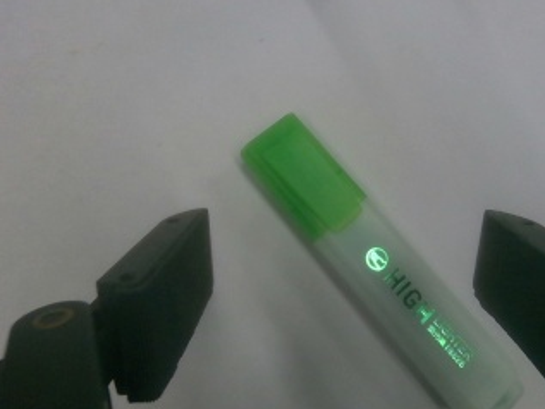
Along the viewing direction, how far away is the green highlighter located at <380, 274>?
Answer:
11.7 cm
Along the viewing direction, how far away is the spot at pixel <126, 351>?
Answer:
6.8 cm
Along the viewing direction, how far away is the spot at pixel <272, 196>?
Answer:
13.5 cm
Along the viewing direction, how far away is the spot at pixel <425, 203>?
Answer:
13.6 cm
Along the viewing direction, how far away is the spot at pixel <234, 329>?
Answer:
12.6 cm
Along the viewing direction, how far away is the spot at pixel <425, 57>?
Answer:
14.8 cm
